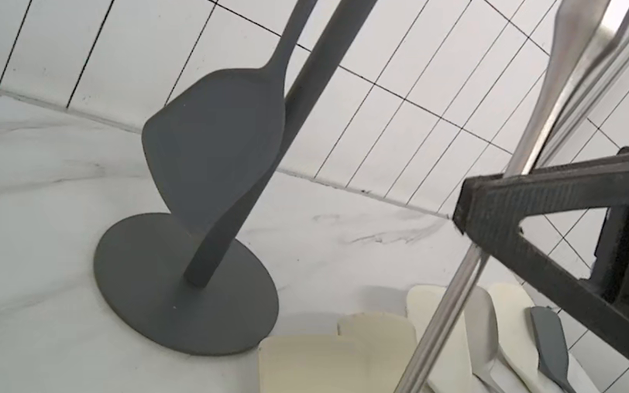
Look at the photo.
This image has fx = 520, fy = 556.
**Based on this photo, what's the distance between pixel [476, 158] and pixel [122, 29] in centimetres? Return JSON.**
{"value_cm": 52.9}

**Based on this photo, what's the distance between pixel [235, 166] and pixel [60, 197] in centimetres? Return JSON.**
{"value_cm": 17.0}

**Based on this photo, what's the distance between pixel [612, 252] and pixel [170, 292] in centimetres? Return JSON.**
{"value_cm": 32.0}

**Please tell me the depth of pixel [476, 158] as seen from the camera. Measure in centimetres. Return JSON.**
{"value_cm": 81.8}

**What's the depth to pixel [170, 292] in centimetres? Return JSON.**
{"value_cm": 40.8}

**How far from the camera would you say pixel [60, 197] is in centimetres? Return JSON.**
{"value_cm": 43.1}

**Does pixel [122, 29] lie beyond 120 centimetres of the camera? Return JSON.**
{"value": false}

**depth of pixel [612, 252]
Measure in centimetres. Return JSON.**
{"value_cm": 16.4}

